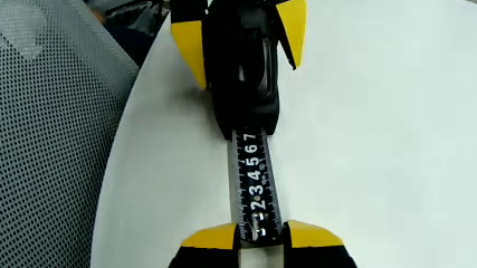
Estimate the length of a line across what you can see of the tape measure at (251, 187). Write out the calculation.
True span ≈ 2.4 cm
Edge pixels: (234, 191), (274, 184)
Apparent span = √((274 − 234)² + (191 − 184)²) = 41 px
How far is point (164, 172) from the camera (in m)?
0.155
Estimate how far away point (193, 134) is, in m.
0.178
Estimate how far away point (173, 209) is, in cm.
13.5
